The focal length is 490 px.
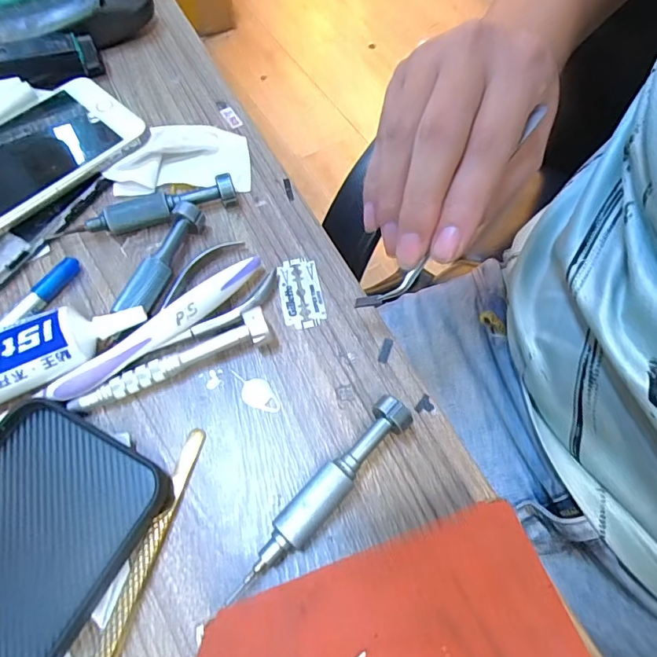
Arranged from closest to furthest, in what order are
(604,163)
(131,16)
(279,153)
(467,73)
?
(467,73), (604,163), (131,16), (279,153)

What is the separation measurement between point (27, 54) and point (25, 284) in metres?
0.165

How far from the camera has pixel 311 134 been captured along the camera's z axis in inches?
53.80

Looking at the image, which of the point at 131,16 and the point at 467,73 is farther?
the point at 131,16

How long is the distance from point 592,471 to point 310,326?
193 millimetres

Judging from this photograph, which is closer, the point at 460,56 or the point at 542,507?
the point at 460,56

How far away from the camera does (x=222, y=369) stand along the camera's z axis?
24.0 cm

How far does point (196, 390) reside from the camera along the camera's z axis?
23.6 centimetres

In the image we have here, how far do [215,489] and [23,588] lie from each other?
8.3 cm

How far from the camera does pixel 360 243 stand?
1.368 feet

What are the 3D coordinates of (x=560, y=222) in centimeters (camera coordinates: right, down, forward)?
(16.1, -7.3, 33.8)

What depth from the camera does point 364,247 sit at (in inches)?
16.43

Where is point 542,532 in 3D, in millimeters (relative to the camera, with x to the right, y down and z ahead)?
(146, 139, 331)

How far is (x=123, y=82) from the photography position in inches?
13.47

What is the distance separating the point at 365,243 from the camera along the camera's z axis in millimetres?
416

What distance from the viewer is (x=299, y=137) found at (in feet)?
4.462

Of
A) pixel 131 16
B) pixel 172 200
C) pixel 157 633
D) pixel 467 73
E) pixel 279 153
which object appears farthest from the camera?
pixel 279 153

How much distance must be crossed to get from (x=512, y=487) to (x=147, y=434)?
0.252 metres

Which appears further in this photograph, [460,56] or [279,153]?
[279,153]

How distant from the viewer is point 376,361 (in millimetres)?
239

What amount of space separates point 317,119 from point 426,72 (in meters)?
1.259

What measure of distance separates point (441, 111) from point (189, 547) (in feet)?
0.702

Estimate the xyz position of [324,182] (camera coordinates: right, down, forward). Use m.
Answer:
(-0.011, -0.376, 1.256)
